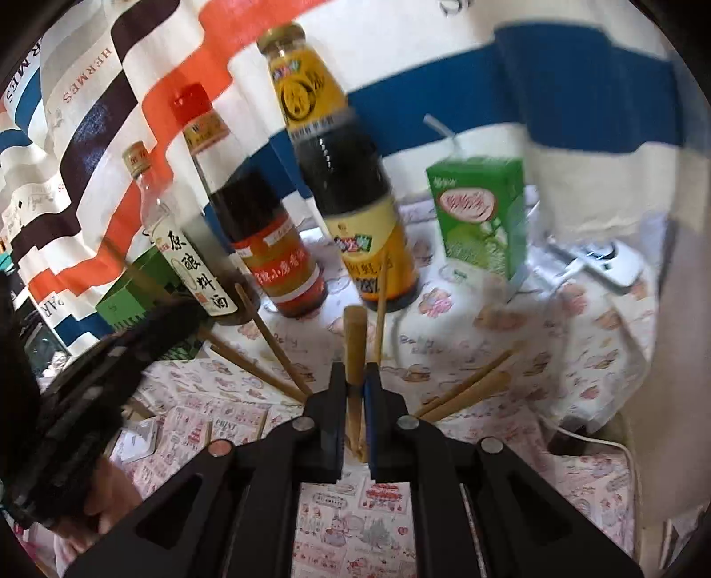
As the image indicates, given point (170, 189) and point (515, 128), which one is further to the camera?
point (170, 189)

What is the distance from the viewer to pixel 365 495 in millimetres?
241

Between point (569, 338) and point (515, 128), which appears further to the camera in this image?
point (569, 338)

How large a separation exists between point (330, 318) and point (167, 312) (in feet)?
0.548

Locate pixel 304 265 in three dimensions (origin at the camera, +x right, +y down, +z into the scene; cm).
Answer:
(-4.8, -3.4, 25.8)

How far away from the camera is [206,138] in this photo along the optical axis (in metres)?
0.171

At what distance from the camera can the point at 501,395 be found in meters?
0.268

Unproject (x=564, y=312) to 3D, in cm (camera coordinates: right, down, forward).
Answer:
(17.5, 1.0, 17.6)

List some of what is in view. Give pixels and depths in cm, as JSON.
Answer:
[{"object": "thicker wooden chopstick", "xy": [356, 343], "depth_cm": 9.0}, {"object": "patterned tablecloth", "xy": [556, 356], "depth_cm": 20.9}]

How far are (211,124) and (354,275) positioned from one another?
0.181m

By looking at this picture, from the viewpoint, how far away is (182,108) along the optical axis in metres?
0.152

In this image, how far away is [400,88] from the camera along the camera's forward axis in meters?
0.150

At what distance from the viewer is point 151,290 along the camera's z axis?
25.4 centimetres

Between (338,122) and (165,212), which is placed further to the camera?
(165,212)

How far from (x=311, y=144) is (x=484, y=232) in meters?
0.132

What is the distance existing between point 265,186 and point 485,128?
0.616 feet

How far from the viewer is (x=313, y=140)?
0.492 ft

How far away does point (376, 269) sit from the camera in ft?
0.675
